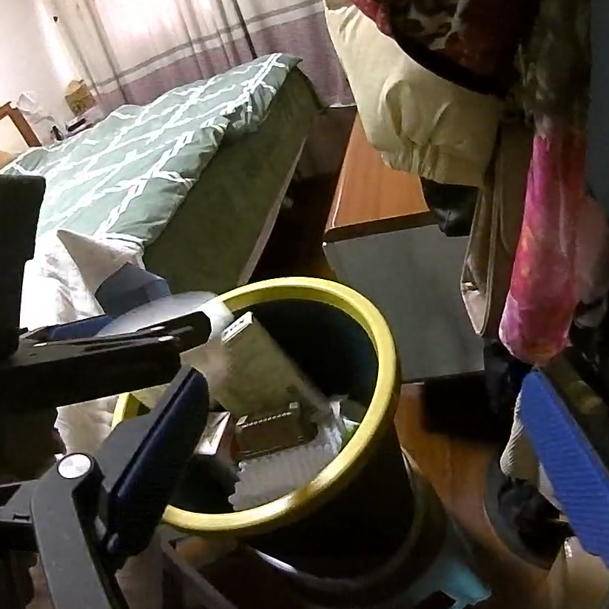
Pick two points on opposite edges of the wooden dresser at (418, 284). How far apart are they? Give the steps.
Actual span: about 47.9 cm
Edges: (341, 166), (476, 371)
Span in pixels = sqrt((476 - 341)^2 + (371 - 166)^2) = 245 px
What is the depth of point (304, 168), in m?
2.375
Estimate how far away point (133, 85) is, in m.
2.948
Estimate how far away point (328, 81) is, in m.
2.891
